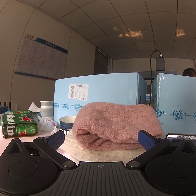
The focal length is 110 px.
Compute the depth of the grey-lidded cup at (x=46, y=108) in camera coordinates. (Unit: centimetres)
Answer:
roughly 59 cm
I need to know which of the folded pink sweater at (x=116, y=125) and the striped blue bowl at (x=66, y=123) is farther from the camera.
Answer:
the striped blue bowl
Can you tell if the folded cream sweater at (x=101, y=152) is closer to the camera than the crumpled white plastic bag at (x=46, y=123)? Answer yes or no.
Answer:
yes
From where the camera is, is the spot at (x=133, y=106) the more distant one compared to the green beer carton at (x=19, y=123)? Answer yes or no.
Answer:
no
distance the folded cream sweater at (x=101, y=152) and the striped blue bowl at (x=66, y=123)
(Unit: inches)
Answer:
roughly 10 in
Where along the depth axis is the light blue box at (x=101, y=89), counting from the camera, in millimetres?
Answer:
roughly 453 mm
